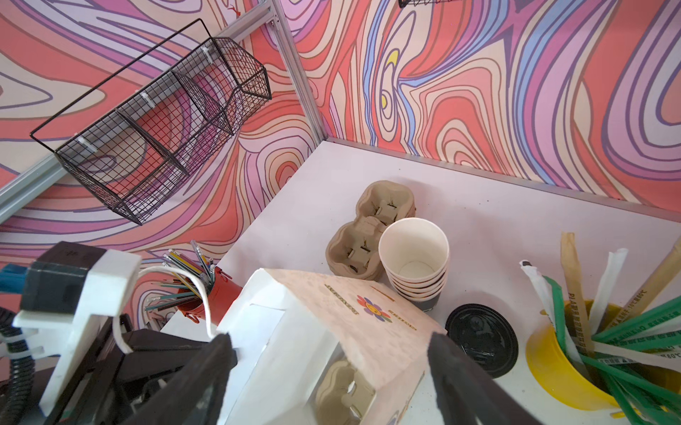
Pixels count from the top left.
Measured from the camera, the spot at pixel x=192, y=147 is 0.571 metres away.
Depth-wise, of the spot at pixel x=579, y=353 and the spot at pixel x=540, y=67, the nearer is the spot at pixel x=579, y=353.
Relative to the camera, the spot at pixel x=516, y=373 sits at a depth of 0.351 metres.
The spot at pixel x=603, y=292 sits 0.265 metres from the camera.
